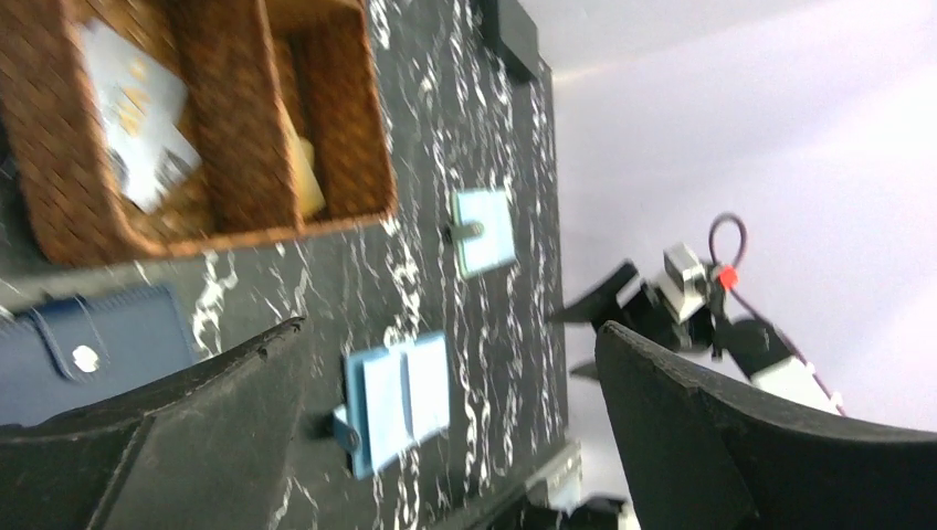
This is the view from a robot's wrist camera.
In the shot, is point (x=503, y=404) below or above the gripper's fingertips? below
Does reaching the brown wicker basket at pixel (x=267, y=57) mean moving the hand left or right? left
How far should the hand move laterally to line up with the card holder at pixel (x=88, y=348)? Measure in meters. left by 0.177 m
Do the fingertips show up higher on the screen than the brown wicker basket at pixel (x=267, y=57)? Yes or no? no
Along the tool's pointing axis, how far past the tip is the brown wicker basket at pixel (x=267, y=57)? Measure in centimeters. around 17.5 cm
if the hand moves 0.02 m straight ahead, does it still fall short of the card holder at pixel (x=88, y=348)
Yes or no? yes
